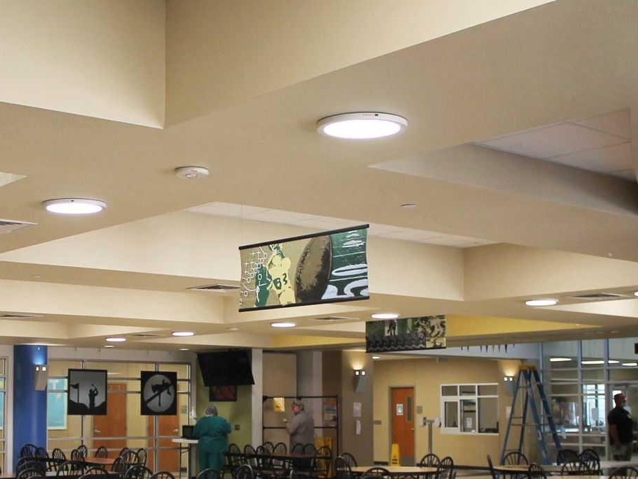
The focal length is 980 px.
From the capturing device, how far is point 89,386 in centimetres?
1847

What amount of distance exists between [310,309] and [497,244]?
2.23 m

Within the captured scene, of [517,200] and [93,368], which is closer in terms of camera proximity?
[517,200]

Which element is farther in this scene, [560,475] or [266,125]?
[560,475]

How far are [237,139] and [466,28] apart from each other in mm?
1372

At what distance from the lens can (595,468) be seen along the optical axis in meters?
13.8

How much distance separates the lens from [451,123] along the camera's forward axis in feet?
13.1

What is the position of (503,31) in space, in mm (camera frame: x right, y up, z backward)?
(526, 599, -3018)

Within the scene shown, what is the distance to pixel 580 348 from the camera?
65.4 ft

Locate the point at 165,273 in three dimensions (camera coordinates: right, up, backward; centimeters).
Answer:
(-134, -29, -849)

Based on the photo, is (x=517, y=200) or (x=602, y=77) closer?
(x=602, y=77)

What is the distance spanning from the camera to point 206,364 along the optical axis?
2020 centimetres

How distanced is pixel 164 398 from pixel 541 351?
331 inches

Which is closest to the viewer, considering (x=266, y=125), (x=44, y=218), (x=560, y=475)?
(x=266, y=125)

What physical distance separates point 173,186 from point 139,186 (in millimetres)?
174

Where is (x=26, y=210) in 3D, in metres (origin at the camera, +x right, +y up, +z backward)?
(-1.71, 0.18, -5.60)

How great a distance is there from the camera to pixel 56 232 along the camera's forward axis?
251 inches

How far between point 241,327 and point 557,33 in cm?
1065

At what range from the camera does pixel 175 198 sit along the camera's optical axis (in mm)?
5295

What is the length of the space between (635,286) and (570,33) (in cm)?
737

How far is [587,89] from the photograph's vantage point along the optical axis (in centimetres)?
366

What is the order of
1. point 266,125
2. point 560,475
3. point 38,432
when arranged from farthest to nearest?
point 38,432 → point 560,475 → point 266,125

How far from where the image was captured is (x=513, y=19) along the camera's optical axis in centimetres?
292
